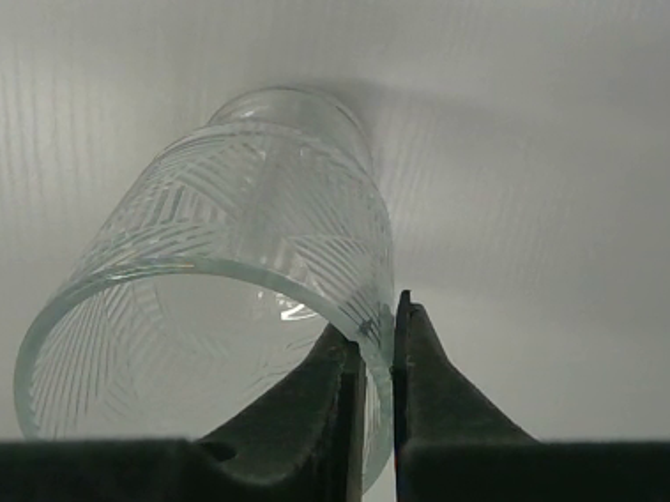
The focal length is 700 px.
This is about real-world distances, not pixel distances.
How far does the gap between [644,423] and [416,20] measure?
0.195 m

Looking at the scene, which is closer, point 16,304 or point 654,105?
point 654,105

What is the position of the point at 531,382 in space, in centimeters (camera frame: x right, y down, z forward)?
(7.9, 5.3, 27.2)

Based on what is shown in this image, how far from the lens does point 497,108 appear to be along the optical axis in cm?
21.8

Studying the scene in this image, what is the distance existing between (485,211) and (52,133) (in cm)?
14.2

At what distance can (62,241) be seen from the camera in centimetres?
24.3

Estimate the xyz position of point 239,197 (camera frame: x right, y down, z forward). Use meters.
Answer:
(-0.018, -0.010, 0.135)

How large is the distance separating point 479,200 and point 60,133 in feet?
0.447

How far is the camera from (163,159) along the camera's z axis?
0.156 meters

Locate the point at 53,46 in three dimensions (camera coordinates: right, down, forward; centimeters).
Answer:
(-8.2, -6.0, 21.2)

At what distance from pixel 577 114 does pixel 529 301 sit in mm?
73

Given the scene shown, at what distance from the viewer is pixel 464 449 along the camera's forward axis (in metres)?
0.033

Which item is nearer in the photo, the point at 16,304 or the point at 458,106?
the point at 458,106

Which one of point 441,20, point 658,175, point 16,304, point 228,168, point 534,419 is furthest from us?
point 534,419

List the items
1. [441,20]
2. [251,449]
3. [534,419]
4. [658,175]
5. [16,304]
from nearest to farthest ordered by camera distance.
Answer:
[251,449] → [441,20] → [658,175] → [16,304] → [534,419]

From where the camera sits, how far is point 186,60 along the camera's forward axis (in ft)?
0.699

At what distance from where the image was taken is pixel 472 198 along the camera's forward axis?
9.21 inches

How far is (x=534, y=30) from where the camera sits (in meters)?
0.206

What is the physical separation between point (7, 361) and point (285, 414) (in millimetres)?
213

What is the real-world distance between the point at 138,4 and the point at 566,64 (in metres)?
0.130

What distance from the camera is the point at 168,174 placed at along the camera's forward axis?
14.6 centimetres

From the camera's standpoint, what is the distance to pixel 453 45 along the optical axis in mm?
209

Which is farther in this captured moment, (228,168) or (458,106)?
(458,106)
